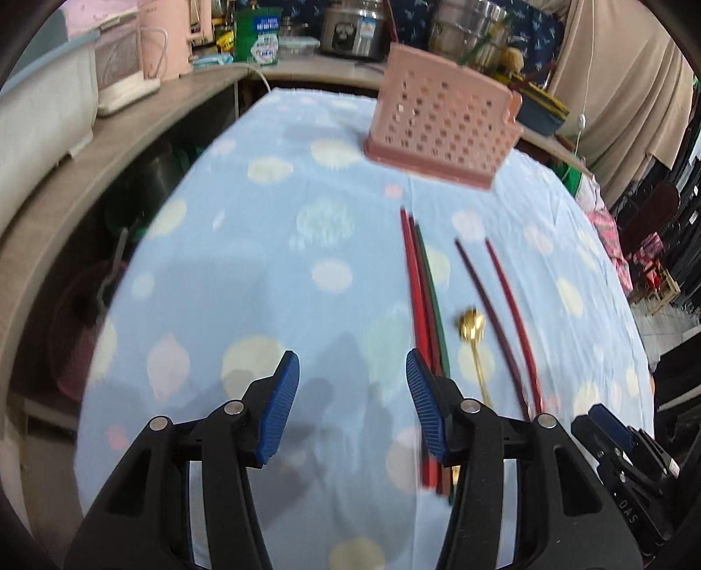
depth of the pink perforated utensil holder at pixel (442,126)
Options: 25.5cm | 42.9cm
=> 25.5cm
How far off is the gold spoon at pixel (473,350) from the spot at (579,281)?
Options: 22.9cm | 46.7cm
=> 22.9cm
Q: distance between the spot at (320,302) and the pink perforated utensil holder at pixel (442,126)?
Options: 14.5cm | 23.8cm
=> 23.8cm
Along the viewing direction, how far away is the gold spoon at pixel (473,350)?
Options: 39.6cm | 18.7cm
=> 18.7cm
